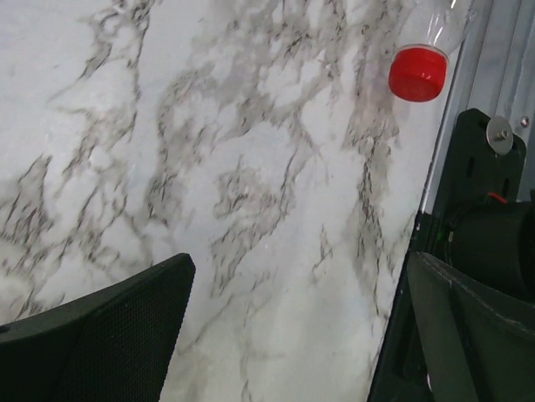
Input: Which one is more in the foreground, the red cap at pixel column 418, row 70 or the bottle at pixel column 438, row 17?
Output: red cap
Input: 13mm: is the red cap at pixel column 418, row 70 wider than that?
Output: yes
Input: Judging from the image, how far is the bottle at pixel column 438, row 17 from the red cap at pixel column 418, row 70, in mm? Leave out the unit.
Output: 99
